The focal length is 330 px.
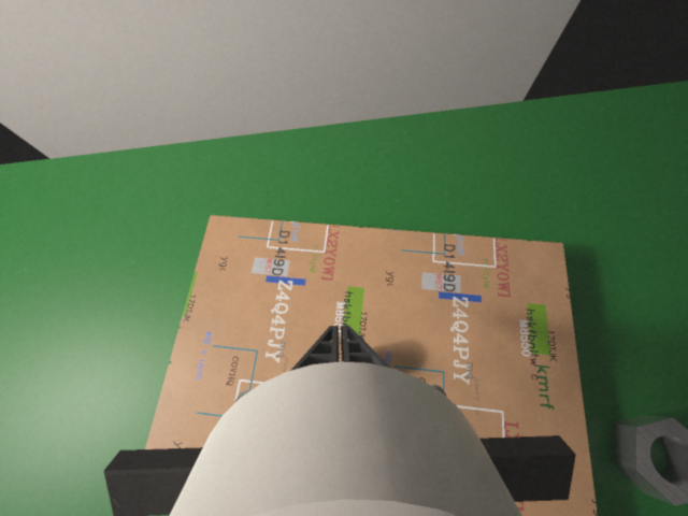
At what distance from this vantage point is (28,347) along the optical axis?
0.801ft

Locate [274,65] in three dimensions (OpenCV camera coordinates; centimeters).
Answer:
(-10.3, -28.6, 49.4)

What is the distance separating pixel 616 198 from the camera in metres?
0.264

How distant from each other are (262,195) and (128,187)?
0.391 ft

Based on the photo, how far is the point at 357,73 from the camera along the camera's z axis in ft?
1.718

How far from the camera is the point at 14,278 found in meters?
0.264

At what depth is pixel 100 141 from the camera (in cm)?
59.5

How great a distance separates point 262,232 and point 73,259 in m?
0.165

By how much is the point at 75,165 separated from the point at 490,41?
0.554m

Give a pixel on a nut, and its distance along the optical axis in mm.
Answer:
(638,460), 185 mm

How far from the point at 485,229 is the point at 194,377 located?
0.229m

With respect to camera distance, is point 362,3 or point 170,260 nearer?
point 170,260

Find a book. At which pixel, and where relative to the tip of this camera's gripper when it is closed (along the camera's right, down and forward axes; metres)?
[403,307], offset (0.039, 0.002, 0.075)

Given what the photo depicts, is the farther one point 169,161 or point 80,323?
point 169,161

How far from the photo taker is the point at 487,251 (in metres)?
0.219

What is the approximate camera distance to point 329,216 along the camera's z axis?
27.1 centimetres

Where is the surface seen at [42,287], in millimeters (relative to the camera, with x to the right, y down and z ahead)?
(-235, 23, 260)

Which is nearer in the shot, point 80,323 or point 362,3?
point 80,323

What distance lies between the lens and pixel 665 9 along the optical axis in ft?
4.642
